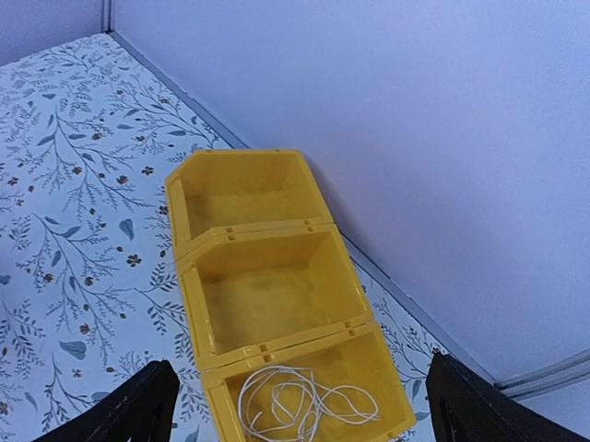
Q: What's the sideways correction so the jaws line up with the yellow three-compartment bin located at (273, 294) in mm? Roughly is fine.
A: 27 millimeters to the left
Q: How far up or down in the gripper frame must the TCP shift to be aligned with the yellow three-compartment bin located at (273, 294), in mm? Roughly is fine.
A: 149 millimeters down
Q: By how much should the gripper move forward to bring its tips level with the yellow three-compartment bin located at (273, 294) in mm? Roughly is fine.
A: approx. 231 millimeters
